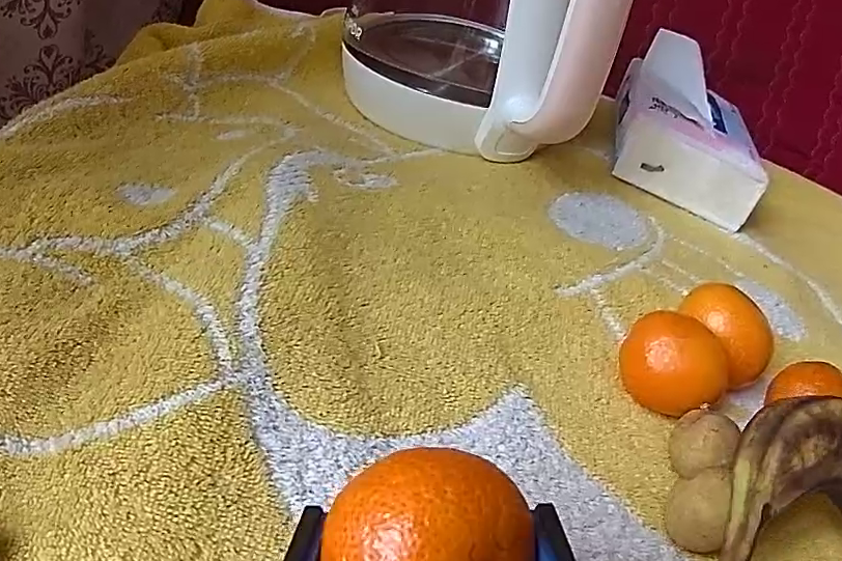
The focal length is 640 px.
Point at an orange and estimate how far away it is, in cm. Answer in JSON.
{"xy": [425, 543], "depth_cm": 9.5}
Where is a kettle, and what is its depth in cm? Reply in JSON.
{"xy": [488, 9], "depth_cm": 29.7}
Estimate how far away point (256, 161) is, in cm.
26.5
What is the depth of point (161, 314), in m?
0.199
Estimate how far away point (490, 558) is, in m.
0.099
